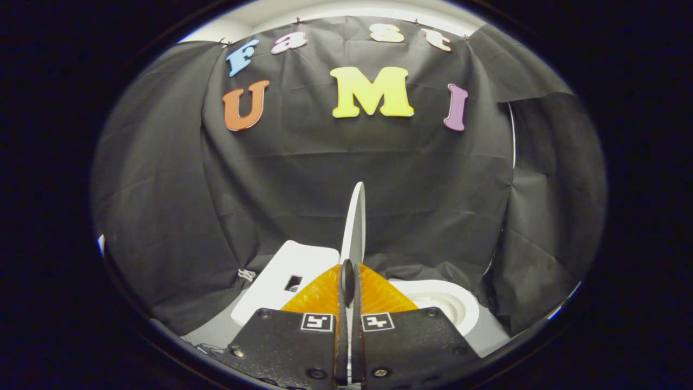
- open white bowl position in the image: column 445, row 304
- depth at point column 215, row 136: 765 millimetres
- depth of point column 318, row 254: 516 millimetres
